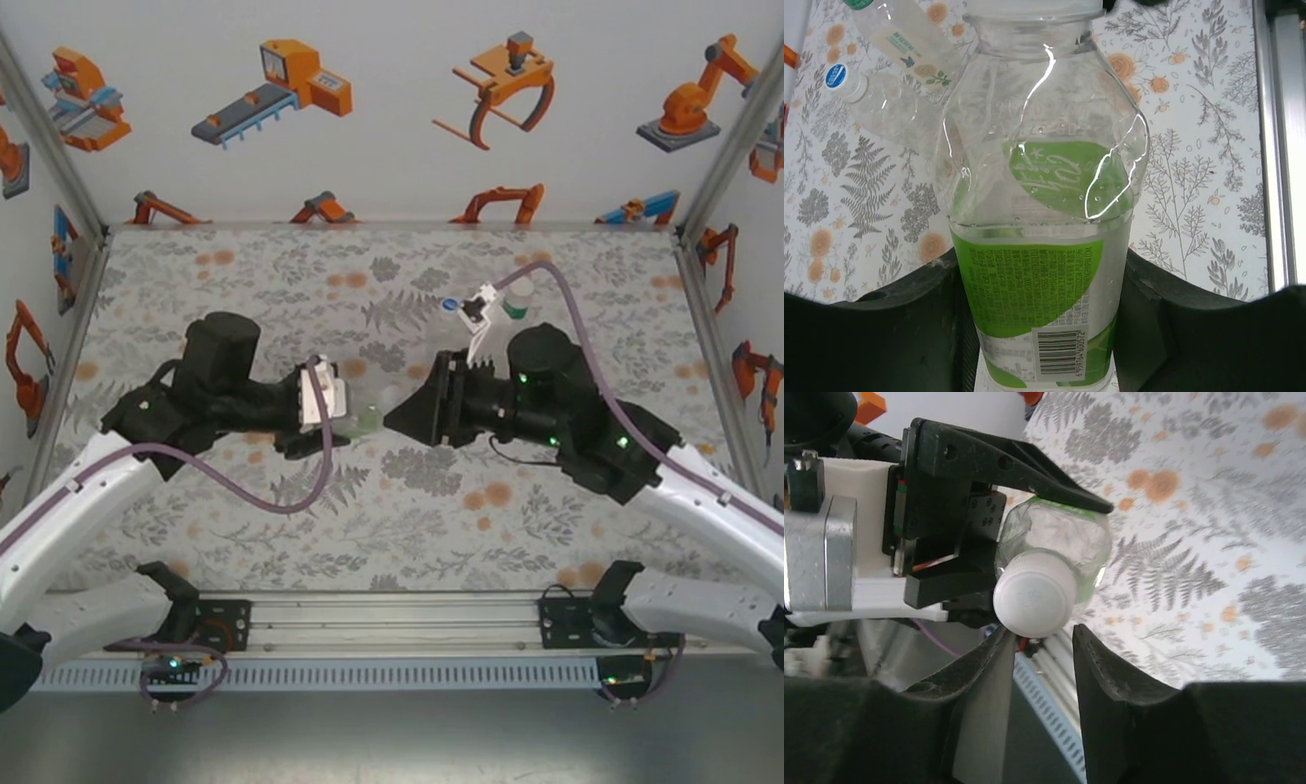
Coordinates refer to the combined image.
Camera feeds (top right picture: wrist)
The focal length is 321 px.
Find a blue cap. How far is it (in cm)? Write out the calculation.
Pixel: (836, 76)
Edges: (829, 87), (843, 65)
Apparent size = √((843 − 829)² + (87 − 65)²) = 26 px
True size ≈ 2.4 cm
Distance = focal length × true size / apparent size = 321 × 2.4 / 26 = 29.6 cm
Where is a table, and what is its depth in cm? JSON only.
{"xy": [1191, 122], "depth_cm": 35.2}
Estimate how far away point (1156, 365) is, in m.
0.07
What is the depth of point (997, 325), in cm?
9.1
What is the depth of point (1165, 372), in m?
0.07
